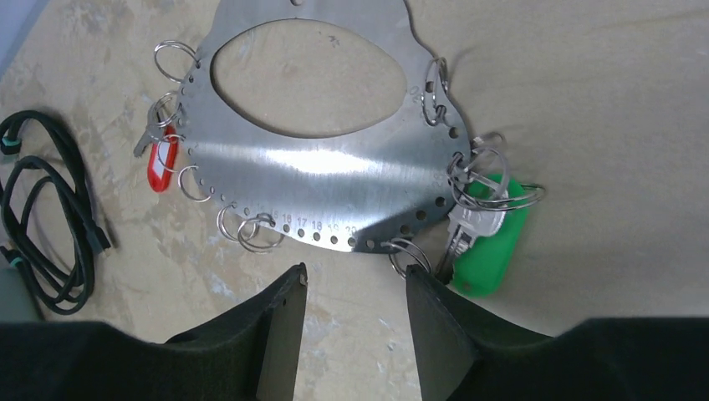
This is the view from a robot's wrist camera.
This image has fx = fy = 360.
1. Pretend the robot grabs the silver key at x=473, y=225 and brings it to the red-tagged key at x=158, y=173. Does the gripper carry it left or right in the frame?
left
2. Which way, closer to the camera or farther from it, must the red-tagged key at x=158, y=173 be carried to arrive at the silver key at x=473, y=225?
closer
